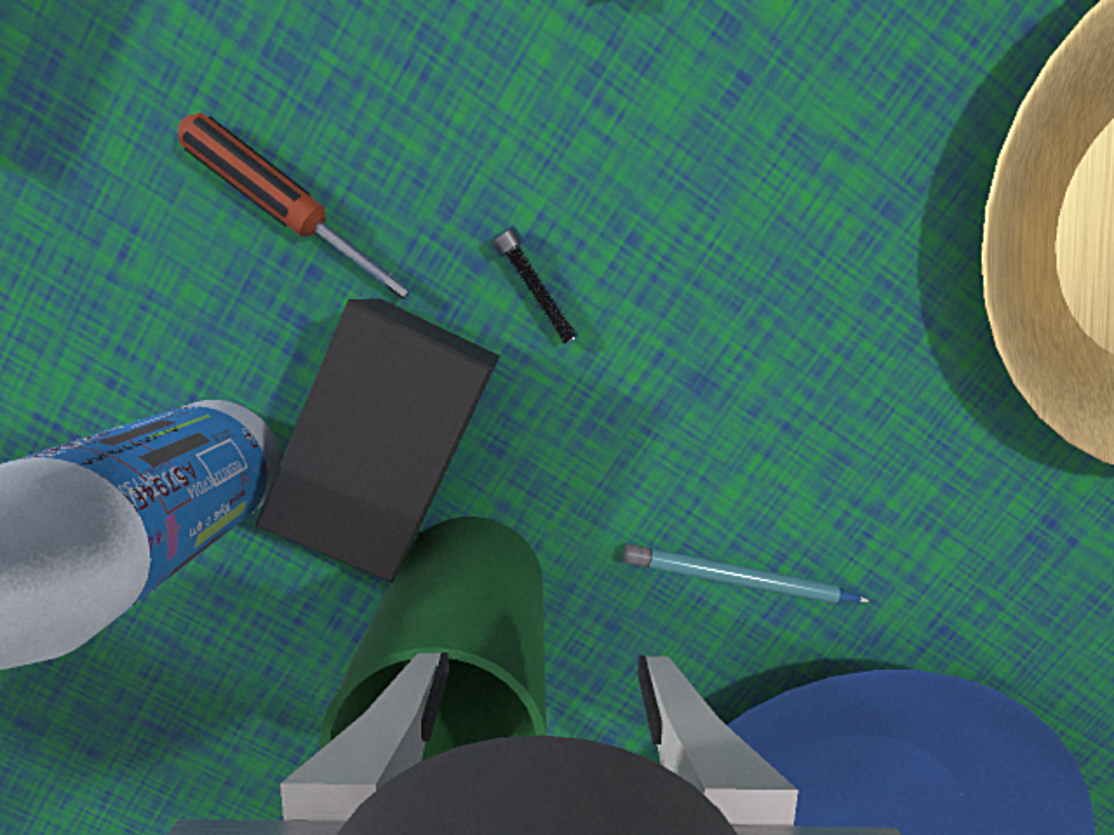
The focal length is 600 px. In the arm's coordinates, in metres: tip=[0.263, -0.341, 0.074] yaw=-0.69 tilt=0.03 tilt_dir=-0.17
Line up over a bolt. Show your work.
Bolt: at (533, 280)
Going straight down, the gripper lands at: (539, 490)
Gap right in the picture ~ -0.005 m
Gap up in the picture ~ 0.093 m
Picture right, in the arm's axes = (cos(yaw), sin(yaw)) = (cos(-0.69), sin(-0.69)) = (0.771, -0.637)
Picture up, in the arm's axes = (-sin(yaw), cos(yaw)) = (0.637, 0.771)
Move = gap right * picture right + gap up * picture up = -0.005 * (0.771, -0.637) + 0.093 * (0.637, 0.771) = (0.055, 0.075) m
New position = tip + move = (0.263, -0.341) + (0.055, 0.075) = (0.318, -0.266) m
Length of the move = sqrt(0.055**2 + 0.075**2) = 0.093 m
Lined up already (within 0.02 m)? 0.093 >= 0.02, so no
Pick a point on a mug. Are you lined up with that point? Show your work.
Mug: at (469, 616)
Going straight down, the gripper lands at: (539, 490)
Gap right in the picture ~ -0.023 m
Gap up in the picture ~ -0.013 m
Picture right, in the arm's axes = (cos(yaw), sin(yaw)) = (cos(-0.69), sin(-0.69)) = (0.771, -0.637)
Picture up, in the arm's axes = (-sin(yaw), cos(yaw)) = (0.637, 0.771)
Move = gap right * picture right + gap up * picture up = -0.023 * (0.771, -0.637) + (-0.013) * (0.637, 0.771) = (-0.026, 0.005) m
New position = tip + move = (0.263, -0.341) + (-0.026, 0.005) = (0.237, -0.336) m
Length of the move = sqrt((-0.026)**2 + 0.005**2) = 0.026 m
Lined up (within 0.02 m)? 0.026 >= 0.02, so no
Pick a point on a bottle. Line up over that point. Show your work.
Bottle: at (120, 519)
Going straight down, the gripper lands at: (539, 490)
Gap right in the picture ~ -0.117 m
Gap up in the picture ~ 0.024 m (measured parallel to the ground, though from here the point appears below the landing spot)
Picture right, in the arm's axes = (cos(yaw), sin(yaw)) = (cos(-0.69), sin(-0.69)) = (0.771, -0.637)
Picture up, in the arm's axes = (-sin(yaw), cos(yaw)) = (0.637, 0.771)
Move = gap right * picture right + gap up * picture up = -0.117 * (0.771, -0.637) + 0.024 * (0.637, 0.771) = (-0.075, 0.093) m
New position = tip + move = (0.263, -0.341) + (-0.075, 0.093) = (0.188, -0.248) m
Length of the move = sqrt((-0.075)**2 + 0.093**2) = 0.119 m
Lined up already (within 0.02 m)? 0.119 >= 0.02, so no
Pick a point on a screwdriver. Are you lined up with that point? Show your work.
Screwdriver: at (270, 188)
Going straight down, the gripper lands at: (539, 490)
Gap right in the picture ~ -0.105 m
Gap up in the picture ~ 0.124 m
Picture right, in the arm's axes = (cos(yaw), sin(yaw)) = (cos(-0.69), sin(-0.69)) = (0.771, -0.637)
Picture up, in the arm's axes = (-sin(yaw), cos(yaw)) = (0.637, 0.771)
Move = gap right * picture right + gap up * picture up = -0.105 * (0.771, -0.637) + 0.124 * (0.637, 0.771) = (-0.002, 0.162) m
New position = tip + move = (0.263, -0.341) + (-0.002, 0.162) = (0.261, -0.179) m
Length of the move = sqrt((-0.002)**2 + 0.162**2) = 0.162 m
Lined up (within 0.02 m)? 0.162 >= 0.02, so no
